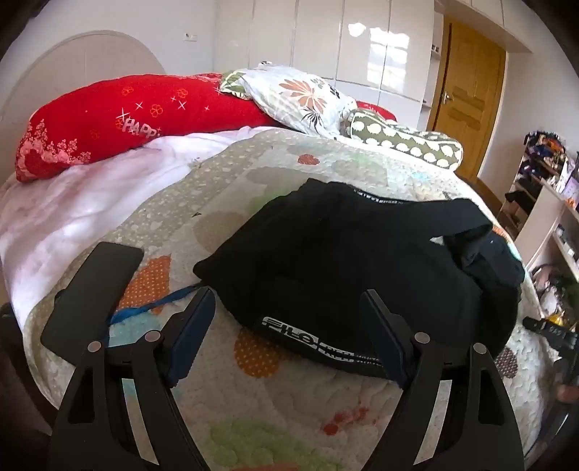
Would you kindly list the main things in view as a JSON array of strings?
["black garment", "bed", "patterned bed cover", "pillows", "dark flat rectangular item", "blue strap", "wooden door", "white cabinets", "shelves", "black gripper fingers"]

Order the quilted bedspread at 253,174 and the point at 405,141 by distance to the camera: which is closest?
The quilted bedspread

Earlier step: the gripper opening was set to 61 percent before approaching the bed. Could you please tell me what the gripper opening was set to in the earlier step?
The gripper opening was set to 61 percent.

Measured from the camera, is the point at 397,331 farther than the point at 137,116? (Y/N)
N

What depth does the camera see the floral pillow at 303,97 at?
60.7 cm

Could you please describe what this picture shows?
A black long-sleeved garment lies spread on a bed with a patterned cover, with pillows and a dark flat item around it and the gripper's black fingers in the foreground.

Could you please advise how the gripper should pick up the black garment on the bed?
Pinch a fold and lift gently.

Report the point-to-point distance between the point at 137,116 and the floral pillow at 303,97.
50.4 cm

